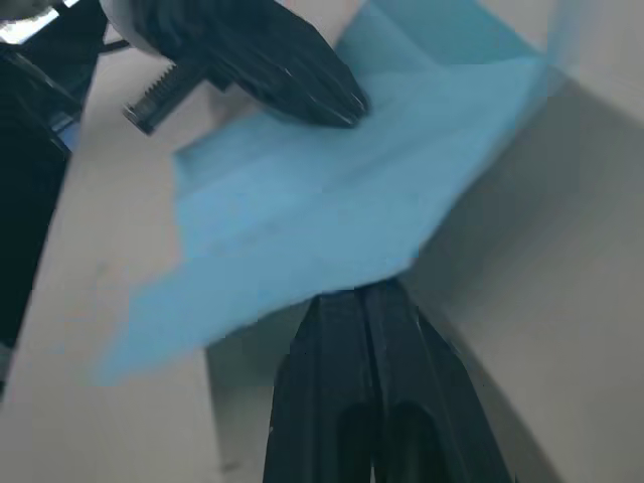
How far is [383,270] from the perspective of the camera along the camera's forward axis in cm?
8.8

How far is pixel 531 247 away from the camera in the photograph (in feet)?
0.315

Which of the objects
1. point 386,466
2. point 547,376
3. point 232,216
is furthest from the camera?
point 232,216

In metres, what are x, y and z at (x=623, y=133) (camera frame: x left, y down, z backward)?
(-0.081, -0.028, -0.104)

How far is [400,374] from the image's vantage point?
0.061 m

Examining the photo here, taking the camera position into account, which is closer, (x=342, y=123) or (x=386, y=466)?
(x=386, y=466)

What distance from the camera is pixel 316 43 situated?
0.137 meters

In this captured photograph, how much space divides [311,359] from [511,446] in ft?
0.157

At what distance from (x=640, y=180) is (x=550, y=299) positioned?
39 mm

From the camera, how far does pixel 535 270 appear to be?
9.4 cm

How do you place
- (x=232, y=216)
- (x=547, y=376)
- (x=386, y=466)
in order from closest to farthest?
1. (x=386, y=466)
2. (x=547, y=376)
3. (x=232, y=216)

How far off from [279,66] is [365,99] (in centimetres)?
3.2

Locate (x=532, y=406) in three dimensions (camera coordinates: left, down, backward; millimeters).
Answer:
(-44, 35, -80)

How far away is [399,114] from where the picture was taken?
0.431ft

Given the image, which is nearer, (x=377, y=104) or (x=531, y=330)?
(x=531, y=330)

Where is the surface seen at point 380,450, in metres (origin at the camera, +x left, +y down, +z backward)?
(-0.009, 0.032, -0.059)

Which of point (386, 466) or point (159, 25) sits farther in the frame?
point (159, 25)

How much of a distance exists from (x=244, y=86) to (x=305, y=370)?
0.396 feet

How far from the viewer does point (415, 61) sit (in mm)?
145

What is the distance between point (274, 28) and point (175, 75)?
0.164 feet

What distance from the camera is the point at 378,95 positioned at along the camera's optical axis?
0.141 meters

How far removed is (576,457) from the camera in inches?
2.91
